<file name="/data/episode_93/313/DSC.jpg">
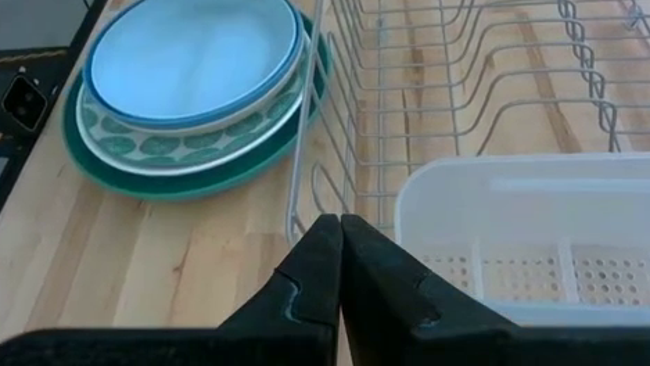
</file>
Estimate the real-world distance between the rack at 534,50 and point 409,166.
17.8 cm
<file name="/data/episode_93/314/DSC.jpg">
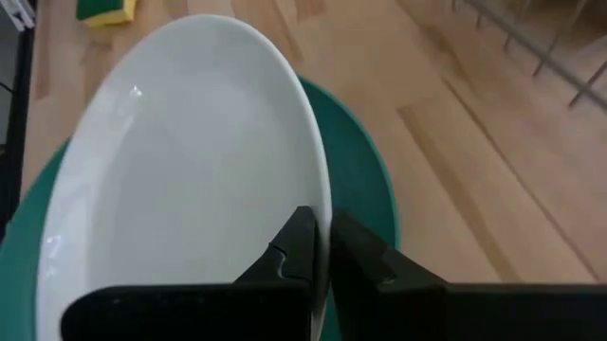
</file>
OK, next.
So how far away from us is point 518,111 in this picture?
21.7 cm
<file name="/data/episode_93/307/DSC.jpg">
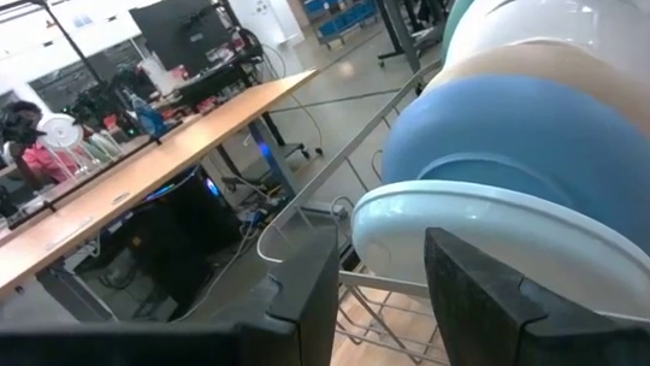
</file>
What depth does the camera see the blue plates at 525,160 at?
21.2 cm
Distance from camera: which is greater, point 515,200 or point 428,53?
point 428,53
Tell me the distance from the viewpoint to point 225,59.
280.4 cm
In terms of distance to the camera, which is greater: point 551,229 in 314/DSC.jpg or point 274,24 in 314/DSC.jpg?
point 274,24 in 314/DSC.jpg
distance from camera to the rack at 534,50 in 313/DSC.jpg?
42.3 cm
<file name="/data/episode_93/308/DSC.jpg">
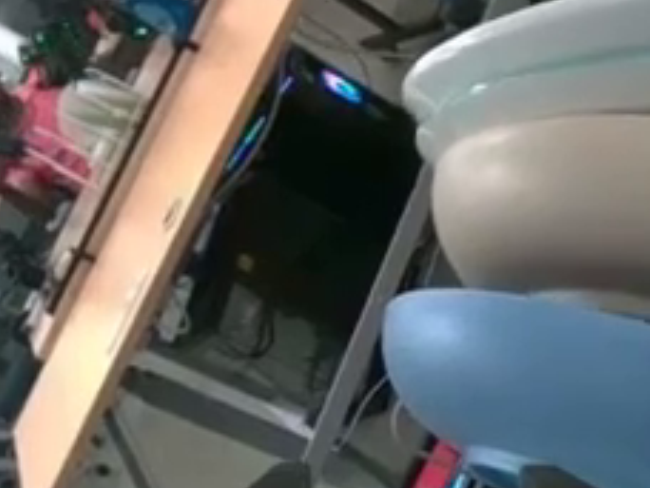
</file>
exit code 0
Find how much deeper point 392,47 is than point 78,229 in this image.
61.7 cm
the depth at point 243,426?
217.3 cm
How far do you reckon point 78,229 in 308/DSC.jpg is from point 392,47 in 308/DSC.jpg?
125.8 cm
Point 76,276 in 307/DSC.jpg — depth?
191.4 cm
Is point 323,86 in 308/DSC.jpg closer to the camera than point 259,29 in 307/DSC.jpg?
yes
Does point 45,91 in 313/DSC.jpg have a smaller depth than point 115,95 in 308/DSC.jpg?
yes
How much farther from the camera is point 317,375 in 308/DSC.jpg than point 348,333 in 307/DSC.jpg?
210.0 cm
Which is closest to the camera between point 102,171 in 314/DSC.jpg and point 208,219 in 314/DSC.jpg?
point 208,219 in 314/DSC.jpg
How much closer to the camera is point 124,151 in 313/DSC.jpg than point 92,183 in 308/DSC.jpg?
227.3 cm
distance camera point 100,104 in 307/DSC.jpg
265.6 cm
